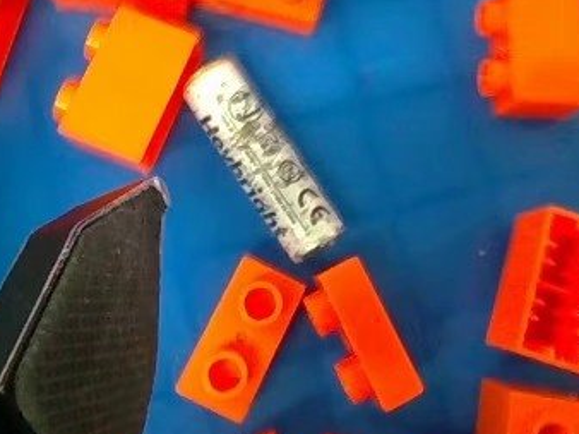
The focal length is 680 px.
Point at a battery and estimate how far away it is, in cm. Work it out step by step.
Location: (264, 155)
Endpoints: (201, 67), (321, 246)
Size in the image = √((321 - 201)² + (246 - 67)²) = 216 px
Actual size ≈ 4.6 cm
Distance from the camera = focal length · actual size / size in the image = 680 · 4.6 / 216 = 14.5 cm
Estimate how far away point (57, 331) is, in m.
0.069
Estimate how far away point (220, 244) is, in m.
0.147
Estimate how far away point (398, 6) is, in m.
0.169
